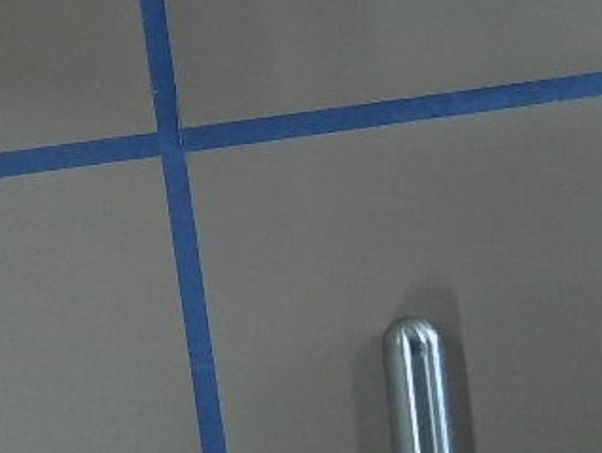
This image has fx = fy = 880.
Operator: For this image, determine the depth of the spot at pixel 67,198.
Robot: Roughly 352 mm
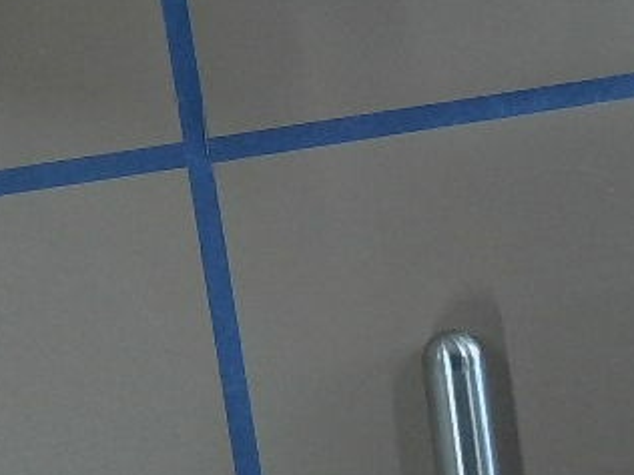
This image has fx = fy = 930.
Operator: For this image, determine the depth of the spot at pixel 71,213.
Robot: Roughly 360 mm
